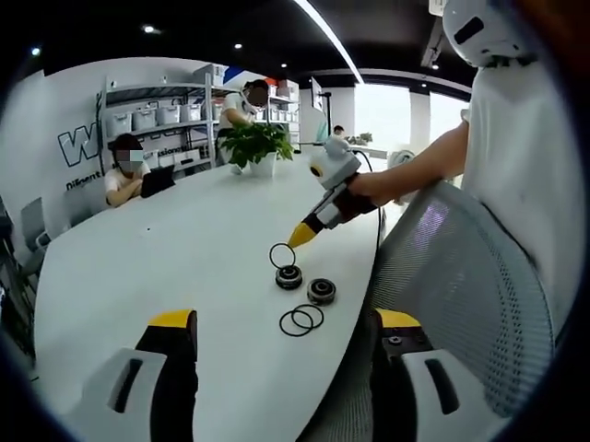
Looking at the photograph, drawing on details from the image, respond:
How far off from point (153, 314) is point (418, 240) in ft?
1.448

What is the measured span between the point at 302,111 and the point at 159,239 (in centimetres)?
611.0

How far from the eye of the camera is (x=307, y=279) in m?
0.316

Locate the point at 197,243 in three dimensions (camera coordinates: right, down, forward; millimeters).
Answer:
(-218, 47, 417)

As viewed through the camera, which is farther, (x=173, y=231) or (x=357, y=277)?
(x=173, y=231)

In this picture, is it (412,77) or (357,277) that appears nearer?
(357,277)

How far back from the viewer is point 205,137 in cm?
274.2

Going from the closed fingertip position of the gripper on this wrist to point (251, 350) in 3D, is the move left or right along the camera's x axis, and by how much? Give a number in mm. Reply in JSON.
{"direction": "left", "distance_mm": 52}

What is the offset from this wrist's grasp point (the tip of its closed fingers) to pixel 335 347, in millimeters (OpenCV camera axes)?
(50, 94, 84)

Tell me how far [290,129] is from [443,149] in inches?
188.07

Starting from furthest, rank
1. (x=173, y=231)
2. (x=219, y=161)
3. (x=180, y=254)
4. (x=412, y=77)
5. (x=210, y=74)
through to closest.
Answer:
1. (x=412, y=77)
2. (x=210, y=74)
3. (x=219, y=161)
4. (x=173, y=231)
5. (x=180, y=254)

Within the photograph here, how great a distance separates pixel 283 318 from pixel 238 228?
291 mm

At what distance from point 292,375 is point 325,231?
338 mm

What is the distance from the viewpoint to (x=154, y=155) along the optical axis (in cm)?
184.2

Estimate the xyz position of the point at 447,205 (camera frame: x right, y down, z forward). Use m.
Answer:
(0.237, -0.027, 0.224)

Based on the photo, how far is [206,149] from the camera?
8.858 feet

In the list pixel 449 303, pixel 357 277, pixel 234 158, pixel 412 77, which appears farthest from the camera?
pixel 412 77

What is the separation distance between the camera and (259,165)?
94.6 centimetres

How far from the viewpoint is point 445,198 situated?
0.763 feet

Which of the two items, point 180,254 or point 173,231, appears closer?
point 180,254

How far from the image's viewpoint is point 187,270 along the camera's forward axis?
0.330m

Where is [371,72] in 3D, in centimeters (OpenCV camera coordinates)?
(209.9, -397.5, 363.3)

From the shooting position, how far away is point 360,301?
263 millimetres

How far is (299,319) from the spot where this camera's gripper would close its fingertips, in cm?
14.7

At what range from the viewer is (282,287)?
0.295 m

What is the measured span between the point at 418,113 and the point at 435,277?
19.880 ft

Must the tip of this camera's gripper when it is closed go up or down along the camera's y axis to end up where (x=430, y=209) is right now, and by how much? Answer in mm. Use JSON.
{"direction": "up", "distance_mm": 82}
